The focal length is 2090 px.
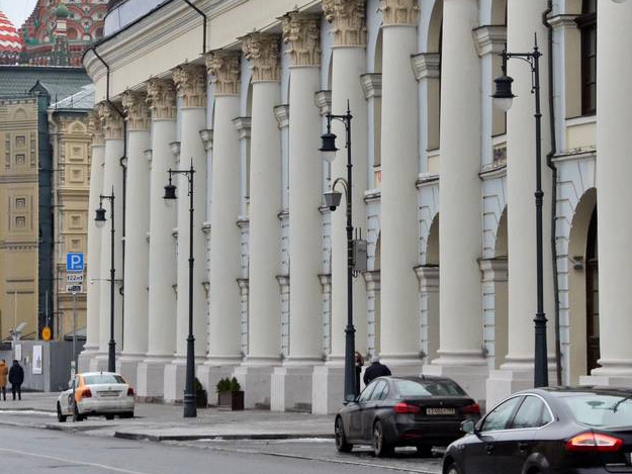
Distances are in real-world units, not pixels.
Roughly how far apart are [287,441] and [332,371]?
12024 millimetres

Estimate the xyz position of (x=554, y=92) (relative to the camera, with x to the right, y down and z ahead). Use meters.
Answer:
(4.72, -2.86, 41.41)

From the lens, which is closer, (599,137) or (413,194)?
(599,137)

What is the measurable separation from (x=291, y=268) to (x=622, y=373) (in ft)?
69.4

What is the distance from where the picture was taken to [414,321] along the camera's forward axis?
4936cm

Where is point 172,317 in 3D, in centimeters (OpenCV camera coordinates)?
(-494, 278, 7208)

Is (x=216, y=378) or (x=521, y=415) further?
(x=216, y=378)

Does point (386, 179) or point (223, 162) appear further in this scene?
point (223, 162)

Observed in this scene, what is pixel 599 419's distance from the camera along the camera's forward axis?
63.1 feet

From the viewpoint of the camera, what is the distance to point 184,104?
68521mm

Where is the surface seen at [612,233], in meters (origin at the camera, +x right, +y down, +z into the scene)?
(5.25, -0.06, 37.20)

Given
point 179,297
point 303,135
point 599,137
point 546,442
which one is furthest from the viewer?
point 179,297

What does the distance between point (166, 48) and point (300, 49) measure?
15134 millimetres

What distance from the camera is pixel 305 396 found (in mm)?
56092

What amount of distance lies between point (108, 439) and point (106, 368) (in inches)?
1345

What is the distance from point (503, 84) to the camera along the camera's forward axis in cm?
3464

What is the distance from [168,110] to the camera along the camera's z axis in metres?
71.9

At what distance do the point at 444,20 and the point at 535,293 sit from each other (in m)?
7.68

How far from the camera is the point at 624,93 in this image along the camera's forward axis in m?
37.0

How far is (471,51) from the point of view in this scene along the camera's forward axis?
45067 mm

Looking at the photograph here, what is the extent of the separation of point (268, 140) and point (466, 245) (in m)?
16.0

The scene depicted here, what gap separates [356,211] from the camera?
175 ft

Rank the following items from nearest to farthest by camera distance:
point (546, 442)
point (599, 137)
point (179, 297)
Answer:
point (546, 442) < point (599, 137) < point (179, 297)
